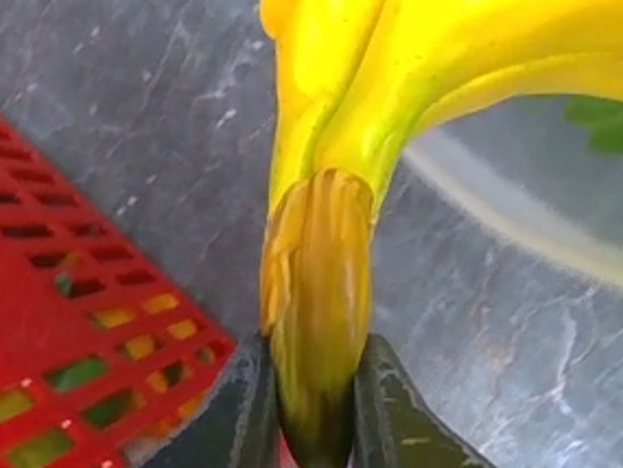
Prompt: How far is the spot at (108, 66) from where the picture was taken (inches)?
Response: It's roughly 16.7 in from the lens.

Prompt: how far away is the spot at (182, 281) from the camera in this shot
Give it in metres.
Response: Its depth is about 0.421 m.

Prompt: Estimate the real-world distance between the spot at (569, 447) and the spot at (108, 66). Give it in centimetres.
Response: Looks like 25.6 cm.

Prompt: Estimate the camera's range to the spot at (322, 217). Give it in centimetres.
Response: That's 13.1 cm.

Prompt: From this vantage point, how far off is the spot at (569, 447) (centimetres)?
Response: About 37.6 cm from the camera.

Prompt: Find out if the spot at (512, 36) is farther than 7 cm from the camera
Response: yes

